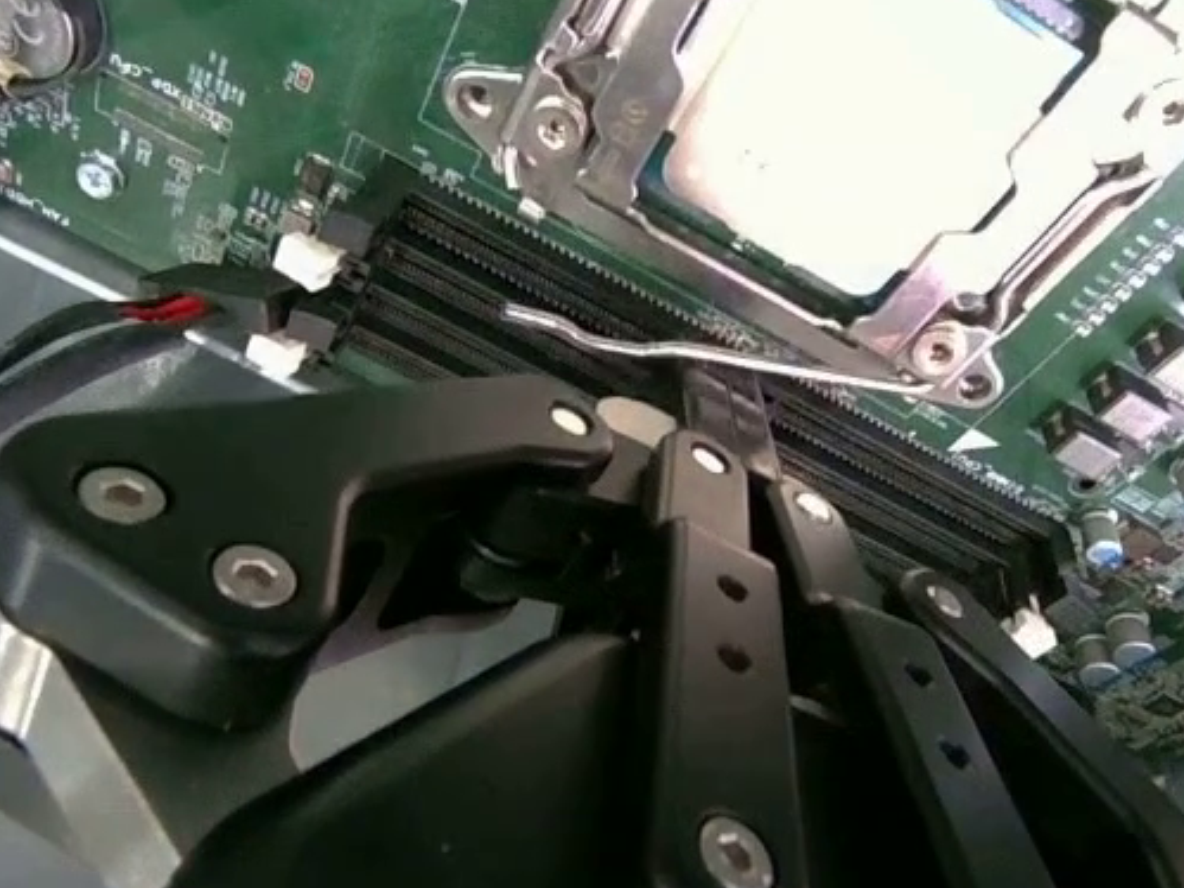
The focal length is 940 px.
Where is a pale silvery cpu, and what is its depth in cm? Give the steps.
Location: (893, 98)
Edges: (736, 33), (999, 198)
Size in the image = sqrt((999 - 736)**2 + (198 - 33)**2) = 310 px
True size ~ 4.4 cm
Distance from the camera = focal length * true size / size in the image = 940 * 4.4 / 310 = 13.3 cm
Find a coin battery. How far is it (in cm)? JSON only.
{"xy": [3, 8], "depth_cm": 13.6}
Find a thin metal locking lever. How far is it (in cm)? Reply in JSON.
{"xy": [822, 371], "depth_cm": 15.9}
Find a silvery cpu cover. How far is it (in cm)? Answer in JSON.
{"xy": [627, 27], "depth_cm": 12.4}
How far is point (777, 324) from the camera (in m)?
0.153
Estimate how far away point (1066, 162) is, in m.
0.128
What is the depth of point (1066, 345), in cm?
15.3
